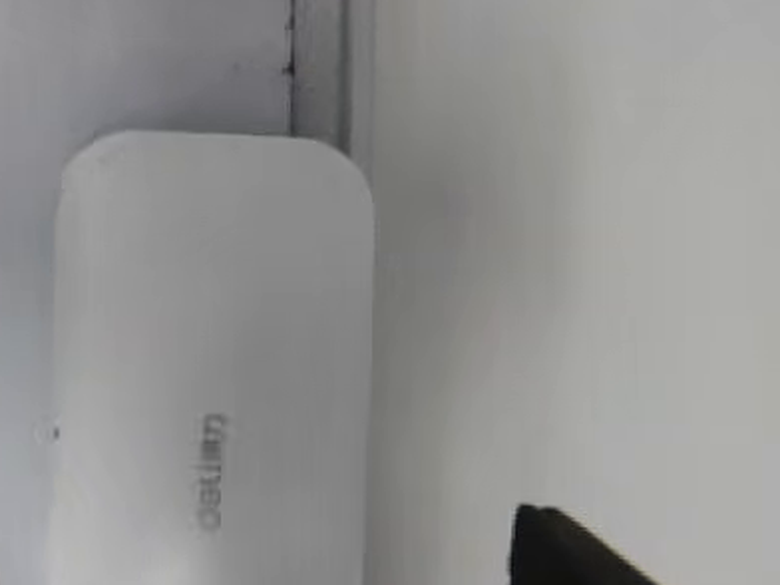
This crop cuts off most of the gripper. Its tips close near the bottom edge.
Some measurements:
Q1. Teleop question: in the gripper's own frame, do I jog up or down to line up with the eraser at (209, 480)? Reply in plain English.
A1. To aim directly at the eraser at (209, 480), the end effector must shift, in its own frame, down.

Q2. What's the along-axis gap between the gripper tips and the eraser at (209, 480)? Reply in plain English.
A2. The approach-axis offset between the TCP and the eraser at (209, 480) is 0.070 m.

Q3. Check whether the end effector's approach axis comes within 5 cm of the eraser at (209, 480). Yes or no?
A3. yes

